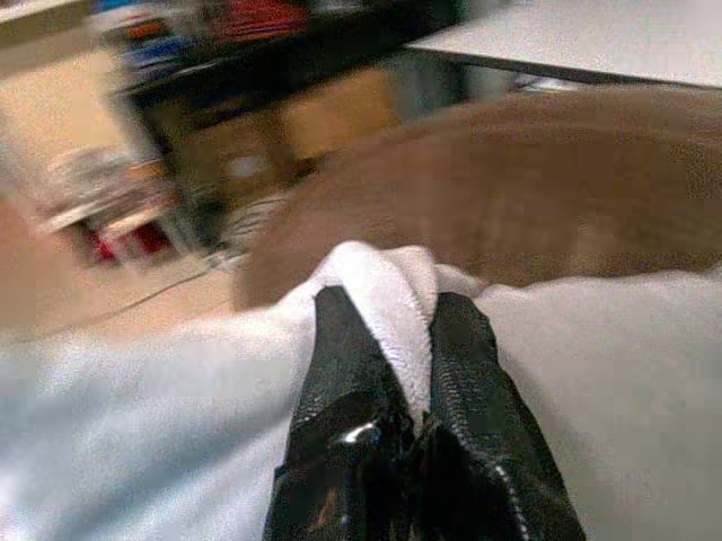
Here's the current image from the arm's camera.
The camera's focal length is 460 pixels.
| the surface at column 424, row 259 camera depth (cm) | 9 |
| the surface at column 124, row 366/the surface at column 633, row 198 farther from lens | surface at column 633, row 198 |
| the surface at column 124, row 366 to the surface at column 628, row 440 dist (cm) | 10 |
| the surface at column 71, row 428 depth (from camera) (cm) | 7 |
